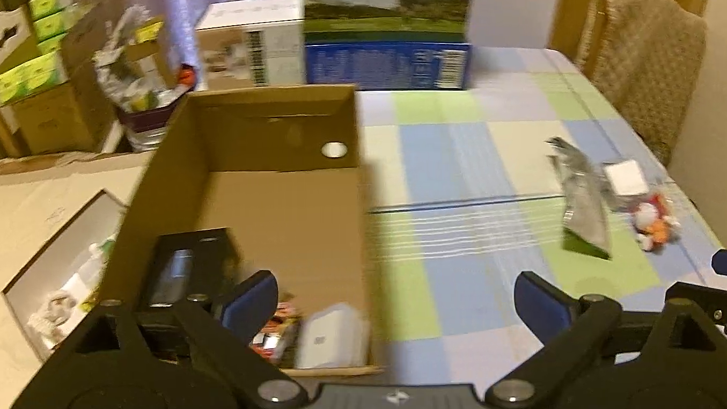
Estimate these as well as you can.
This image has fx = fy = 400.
(1) How far is the cardboard box at (x=239, y=161) from where the picture was taken?
Solution: 50.5 centimetres
(2) Give the true size of the blue box at (x=367, y=65) along its longest axis.
Solution: 27.6 centimetres
(3) which one is more distant the blue box at (x=367, y=65) or the black product box at (x=194, y=265)
Solution: The blue box
